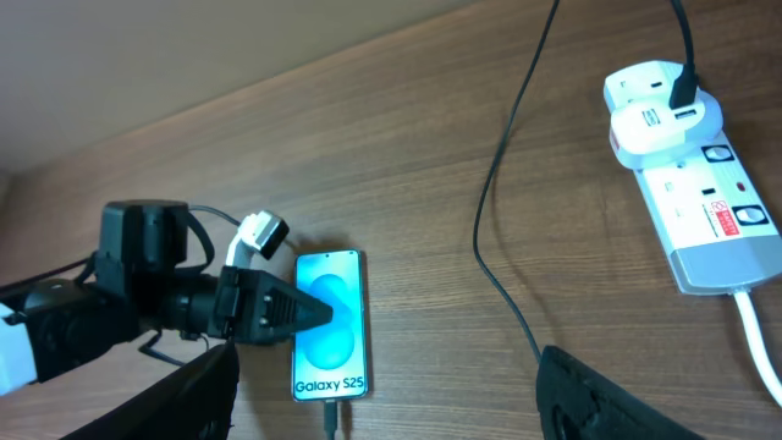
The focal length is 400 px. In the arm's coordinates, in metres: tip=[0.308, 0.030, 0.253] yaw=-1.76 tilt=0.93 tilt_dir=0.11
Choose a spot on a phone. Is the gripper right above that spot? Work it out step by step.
Phone: at (330, 347)
Spot straight below the gripper: (510, 393)
Offset right in the picture ≈ -0.163 m
Offset up in the picture ≈ 0.042 m
Picture right, in the arm's axes = (cos(yaw), sin(yaw)) = (cos(-1.76), sin(-1.76)) = (-0.188, -0.982)
Picture up, in the arm's axes = (-sin(yaw), cos(yaw)) = (0.982, -0.188)
Move = offset right * picture right + offset up * picture up = -0.163 * (-0.188, -0.982) + 0.042 * (0.982, -0.188) = (0.072, 0.152) m
Target = tip + move = (0.308, 0.030) + (0.072, 0.152) = (0.380, 0.182) m
Length of the move = sqrt(0.072^2 + 0.152^2) = 0.168 m
Lined up (within 0.02 m)? 0.168 >= 0.02, so no
